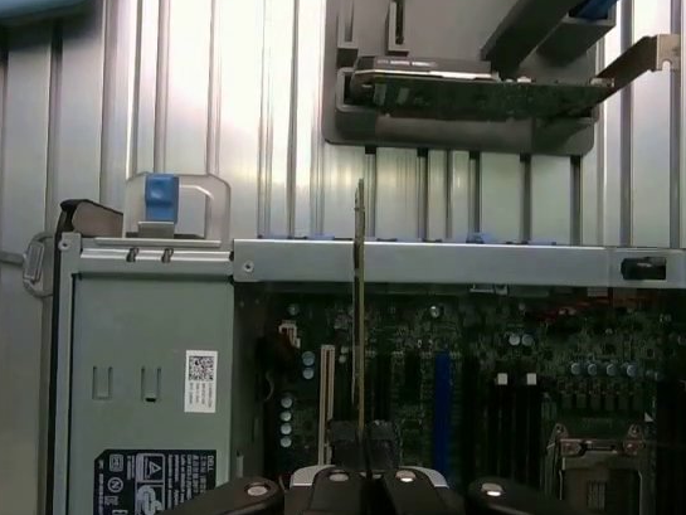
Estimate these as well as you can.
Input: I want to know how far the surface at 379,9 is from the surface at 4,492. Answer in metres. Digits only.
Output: 0.454
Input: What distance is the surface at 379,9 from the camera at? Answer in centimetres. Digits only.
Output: 37.6
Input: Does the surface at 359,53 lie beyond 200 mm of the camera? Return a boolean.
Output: true
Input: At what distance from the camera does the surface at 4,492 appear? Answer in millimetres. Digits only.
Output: 351
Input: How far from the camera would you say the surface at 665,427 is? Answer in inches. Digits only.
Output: 14.0
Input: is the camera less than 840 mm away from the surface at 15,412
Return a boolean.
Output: true
